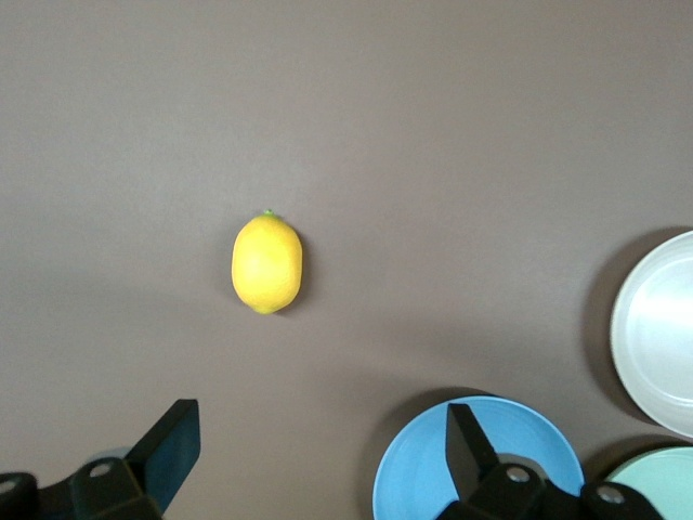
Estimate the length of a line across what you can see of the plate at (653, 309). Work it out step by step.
True size ≈ 15.3 cm
Opposite edges: (651, 251), (651, 417)
Apparent size = 417 − 251 = 166 px
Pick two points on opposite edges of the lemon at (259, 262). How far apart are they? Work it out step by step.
True size ≈ 5.9 cm
Opposite edges: (232, 262), (301, 262)
Apparent size = 301 − 232 = 69 px
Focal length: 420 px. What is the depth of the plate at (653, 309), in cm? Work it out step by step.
Distance = focal length × true size / apparent size = 420 × 15.3 / 166 = 38.7 cm
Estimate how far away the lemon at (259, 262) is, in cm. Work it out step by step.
Distance = focal length × true size / apparent size = 420 × 5.9 / 69 = 35.9 cm
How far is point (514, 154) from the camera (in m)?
0.406
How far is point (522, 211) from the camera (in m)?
0.407
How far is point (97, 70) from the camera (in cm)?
40.5
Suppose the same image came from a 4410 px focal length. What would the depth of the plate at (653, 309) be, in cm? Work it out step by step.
Distance = focal length × true size / apparent size = 4410 × 15.3 / 166 = 406.5 cm
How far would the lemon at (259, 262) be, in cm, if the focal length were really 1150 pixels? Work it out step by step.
Distance = focal length × true size / apparent size = 1150 × 5.9 / 69 = 98.3 cm
